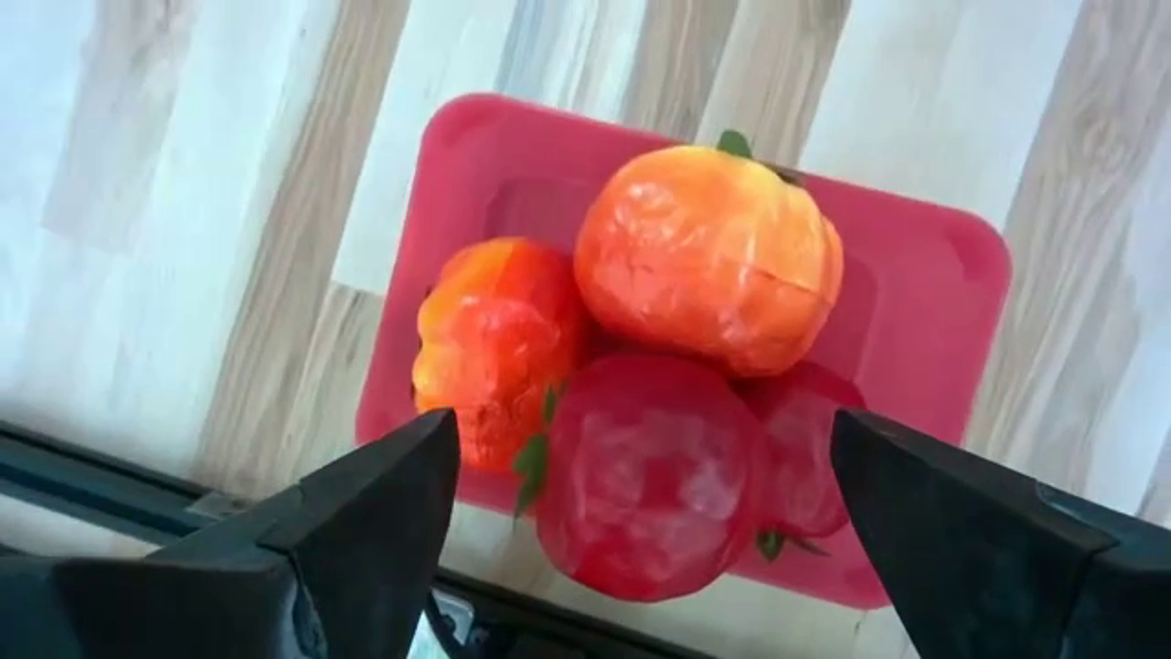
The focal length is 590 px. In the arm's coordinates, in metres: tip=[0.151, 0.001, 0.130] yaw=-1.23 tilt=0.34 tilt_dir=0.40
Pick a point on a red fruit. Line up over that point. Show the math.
Red fruit: at (648, 502)
Spot straight below the gripper: (638, 416)
Offset right in the image ≈ 0.002 m
Offset up in the image ≈ -0.018 m
Image right, in the arm's axes = (cos(yaw), sin(yaw)) = (cos(-1.23), sin(-1.23)) = (0.334, -0.942)
Image up, in the arm's axes = (-sin(yaw), cos(yaw)) = (0.942, 0.334)
Move = offset right · image right + offset up · image up = 0.002 · (0.334, -0.942) + (-0.018) · (0.942, 0.334) = (-0.016, -0.008) m
Goal = tip + move = (0.151, 0.001) + (-0.016, -0.008) = (0.135, -0.007) m
Distance to move = √((-0.016)² + (-0.008)²) = 0.018 m
Lined up before moving (within 0.02 m)? 0.018 < 0.02, so yes
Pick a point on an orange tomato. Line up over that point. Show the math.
Orange tomato: at (709, 244)
Spot straight below the gripper: (638, 416)
Offset right in the image ≈ 0.020 m
Offset up in the image ≈ 0.043 m
Image right, in the arm's axes = (cos(yaw), sin(yaw)) = (cos(-1.23), sin(-1.23)) = (0.334, -0.942)
Image up, in the arm's axes = (-sin(yaw), cos(yaw)) = (0.942, 0.334)
Move = offset right · image right + offset up · image up = 0.020 · (0.334, -0.942) + 0.043 · (0.942, 0.334) = (0.047, -0.004) m
Goal = tip + move = (0.151, 0.001) + (0.047, -0.004) = (0.198, -0.003) m
Distance to move = √(0.047² + (-0.004)²) = 0.047 m
Lined up before moving (within 0.02 m)? 0.047 ≥ 0.02, so no
